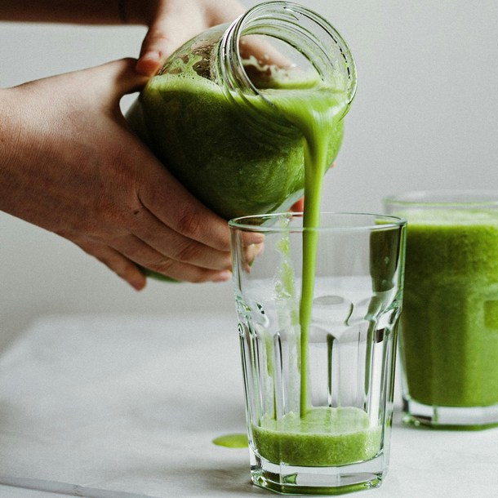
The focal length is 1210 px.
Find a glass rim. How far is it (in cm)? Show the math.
Location: (357, 228)
Opposite edges: (228, 223), (405, 221)
Apparent size = √((405 − 228)² + (223 − 221)²) = 177 px
Physical size ≈ 9.0 cm
Distance = focal length × physical size / apparent size = 1210 × 9.0 / 177 = 61.5 cm
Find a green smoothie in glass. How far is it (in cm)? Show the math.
Location: (462, 306)
Opposite edges: (457, 427), (467, 193)
Apparent size = √((467 − 457)² + (427 − 193)²) = 234 px
Physical size ≈ 14.0 cm
Distance = focal length × physical size / apparent size = 1210 × 14.0 / 234 = 72.4 cm
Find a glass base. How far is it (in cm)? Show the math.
Location: (318, 477)
Opposite edges: (251, 477), (384, 476)
Apparent size = √((384 − 251)² + (477 − 476)²) = 133 px
Physical size ≈ 6.7 cm
Distance = focal length × physical size / apparent size = 1210 × 6.7 / 133 = 61.0 cm
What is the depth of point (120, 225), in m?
0.72
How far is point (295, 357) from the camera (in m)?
0.62
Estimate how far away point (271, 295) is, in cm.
61.4
